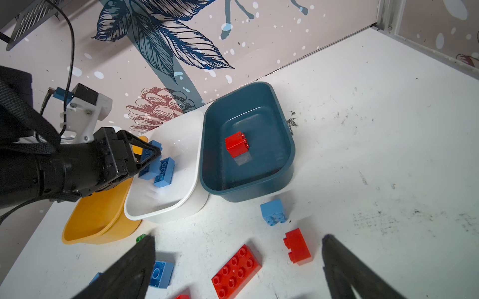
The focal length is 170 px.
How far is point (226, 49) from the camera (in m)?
0.496
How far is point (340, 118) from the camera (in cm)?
32.0
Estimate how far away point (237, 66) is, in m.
0.528
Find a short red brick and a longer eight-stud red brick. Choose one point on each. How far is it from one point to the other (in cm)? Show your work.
Short red brick: at (298, 250), depth: about 20.2 cm
Longer eight-stud red brick: at (236, 269), depth: about 22.8 cm
Offset across the image: about 8.5 cm
Depth offset = 22.8 - 20.2 = 2.6 cm
Total distance = sqrt(offset across the image^2 + depth offset^2) = sqrt(8.5^2 + 2.6^2) = 8.9 cm
